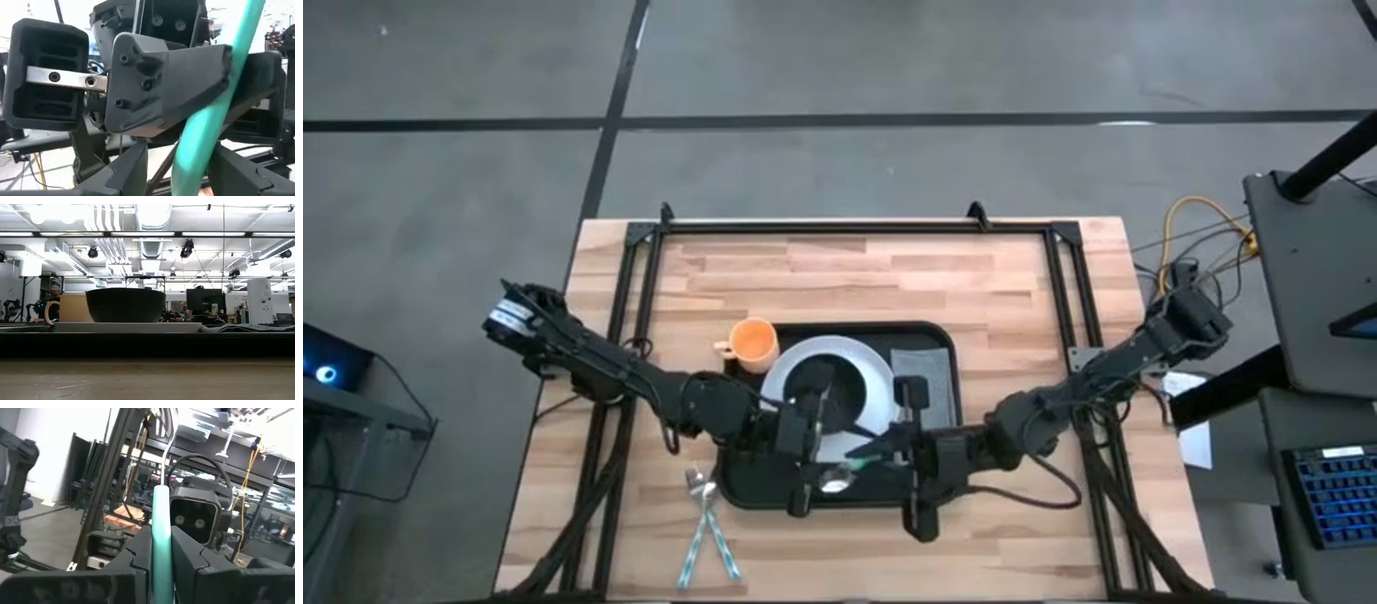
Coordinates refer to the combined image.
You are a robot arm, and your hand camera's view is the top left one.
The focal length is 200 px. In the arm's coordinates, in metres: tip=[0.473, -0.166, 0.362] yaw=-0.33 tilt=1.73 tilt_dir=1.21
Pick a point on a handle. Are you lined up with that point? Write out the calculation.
Handle: pixel (207, 124)
Going straight down, the gripper lands at: (176, 148)
Gap right in the image ≈ 0.012 m
Gap up in the image ≈ -0.029 m (measured in the arm's xy plane; from this camera angle, the point appears above the landing spot)
Image right, in the arm's axes = (cos(yaw), sin(yaw)) = (cos(-0.33), sin(-0.33)) = (0.946, -0.324)
Image up, in the arm's axes = (-sin(yaw), cos(yaw)) = (0.324, 0.946)
Move = gap right × image right + gap up × image up = 0.012 × (0.946, -0.324) + (-0.029) × (0.324, 0.946) = (0.002, -0.031) m
Target = tip + move = (0.473, -0.166) + (0.002, -0.031) = (0.475, -0.197) m
Length of the move = √(0.002² + (-0.031)²) = 0.031 m
Lined up (within 0.02 m)? 0.031 ≥ 0.02, so no
